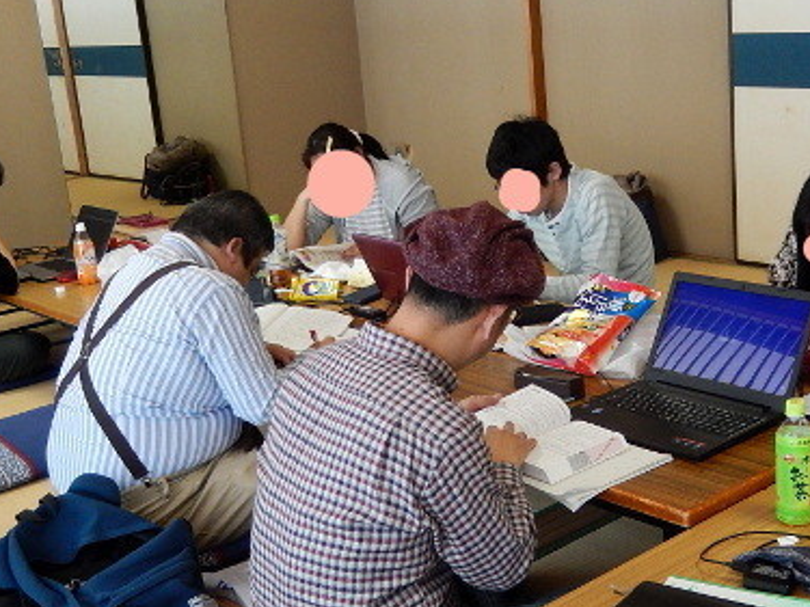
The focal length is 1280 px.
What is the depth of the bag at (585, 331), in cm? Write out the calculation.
Edges: (626, 281), (554, 366)
Actual size ≈ 27.3 cm
Apparent size = √((626 - 554)² + (366 - 281)²) = 111 px
Depth = focal length · actual size / apparent size = 1280 · 27.3 / 111 = 314.8 cm
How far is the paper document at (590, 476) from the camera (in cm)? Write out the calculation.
Edges: (532, 487), (671, 457)
Actual size ≈ 26.7 cm
Apparent size = √((671 - 532)² + (487 - 457)²) = 142 px
Depth = focal length · actual size / apparent size = 1280 · 26.7 / 142 = 240.7 cm
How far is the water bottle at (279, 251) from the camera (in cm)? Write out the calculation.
Edges: (279, 216), (269, 288)
Actual size ≈ 23.4 cm
Apparent size = √((279 - 269)² + (288 - 216)²) = 73 px
Depth = focal length · actual size / apparent size = 1280 · 23.4 / 73 = 410.3 cm
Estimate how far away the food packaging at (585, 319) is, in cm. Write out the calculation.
Edges: (627, 281), (554, 365)
Actual size ≈ 27.2 cm
Apparent size = √((627 - 554)² + (365 - 281)²) = 111 px
Depth = focal length · actual size / apparent size = 1280 · 27.2 / 111 = 313.7 cm
